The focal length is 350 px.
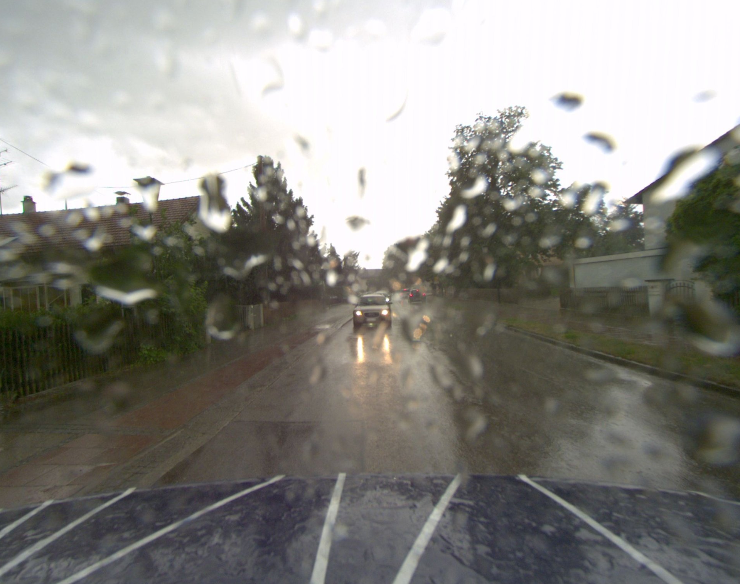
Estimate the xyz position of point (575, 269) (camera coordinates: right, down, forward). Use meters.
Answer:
(13.64, -1.52, 24.85)

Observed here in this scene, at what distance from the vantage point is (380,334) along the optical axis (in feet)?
45.3

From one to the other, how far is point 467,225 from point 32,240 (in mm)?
29774

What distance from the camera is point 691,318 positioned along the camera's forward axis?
10580 millimetres

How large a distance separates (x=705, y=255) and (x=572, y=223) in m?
20.8

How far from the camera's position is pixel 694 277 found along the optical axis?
1057 centimetres

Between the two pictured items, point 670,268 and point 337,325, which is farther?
point 670,268

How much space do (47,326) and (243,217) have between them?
55.2ft

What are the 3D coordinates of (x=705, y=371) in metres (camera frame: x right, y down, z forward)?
(5.58, 1.35, 6.36)

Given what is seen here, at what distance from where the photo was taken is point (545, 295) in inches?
1036

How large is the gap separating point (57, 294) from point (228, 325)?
808cm

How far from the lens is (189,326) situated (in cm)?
932

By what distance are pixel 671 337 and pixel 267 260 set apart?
1461cm

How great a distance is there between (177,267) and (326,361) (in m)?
4.68

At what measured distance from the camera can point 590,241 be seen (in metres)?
26.3

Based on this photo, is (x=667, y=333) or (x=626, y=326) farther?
(x=626, y=326)

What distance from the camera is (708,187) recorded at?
33.8 feet

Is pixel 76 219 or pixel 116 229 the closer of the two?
pixel 116 229

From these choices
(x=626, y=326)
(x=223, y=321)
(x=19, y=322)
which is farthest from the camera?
(x=223, y=321)

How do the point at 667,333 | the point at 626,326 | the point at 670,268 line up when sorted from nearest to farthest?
1. the point at 667,333
2. the point at 626,326
3. the point at 670,268

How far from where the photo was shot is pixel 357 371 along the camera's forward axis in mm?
7416

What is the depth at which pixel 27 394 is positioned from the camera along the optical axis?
4643mm

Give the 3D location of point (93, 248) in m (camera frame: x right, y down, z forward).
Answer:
(-12.52, -1.96, 14.84)
